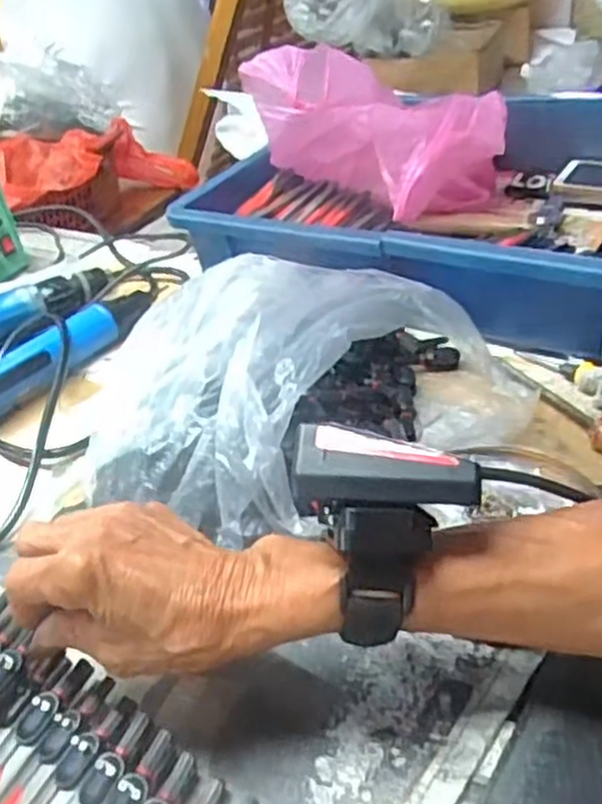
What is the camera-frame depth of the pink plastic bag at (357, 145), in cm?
63.6
